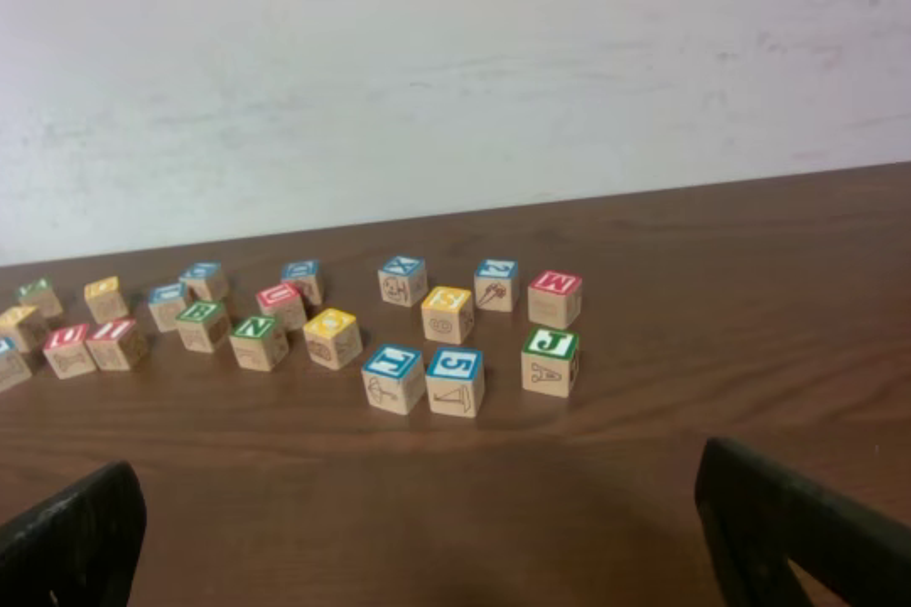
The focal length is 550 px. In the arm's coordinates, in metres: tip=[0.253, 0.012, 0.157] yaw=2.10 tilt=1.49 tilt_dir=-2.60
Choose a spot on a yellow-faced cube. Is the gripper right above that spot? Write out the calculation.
Yellow-faced cube: pixel (333, 336)
Where the gripper would land: below the picture
Error right in the picture ~ -0.068 m
Error up in the picture ~ 0.258 m
Picture right, in the arm's axes = (cos(yaw), sin(yaw)) = (cos(2.10), sin(2.10)) = (-0.505, 0.863)
Picture up, in the arm's axes = (-sin(yaw), cos(yaw)) = (-0.863, -0.505)
Move = error right * picture right + error up * picture up = -0.068 * (-0.505, 0.863) + 0.258 * (-0.863, -0.505) = (-0.188, -0.189) m
New position = tip + move = (0.253, 0.012) + (-0.188, -0.189) = (0.065, -0.177) m
Length of the move = sqrt((-0.188)**2 + (-0.189)**2) = 0.267 m
Lined up (within 0.02 m)? 0.267 >= 0.02, so no
